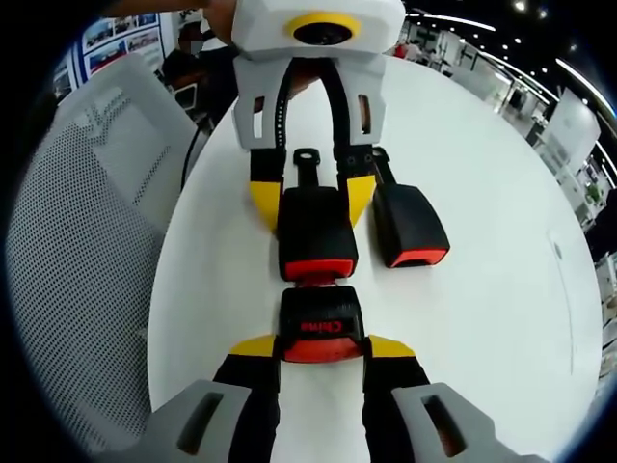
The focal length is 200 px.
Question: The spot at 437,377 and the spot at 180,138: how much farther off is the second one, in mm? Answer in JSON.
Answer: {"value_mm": 100}

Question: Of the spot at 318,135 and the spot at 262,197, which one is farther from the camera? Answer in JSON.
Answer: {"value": "spot at 318,135"}

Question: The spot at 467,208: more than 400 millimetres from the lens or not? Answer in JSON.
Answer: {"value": false}

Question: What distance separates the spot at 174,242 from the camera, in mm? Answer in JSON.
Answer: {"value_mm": 166}

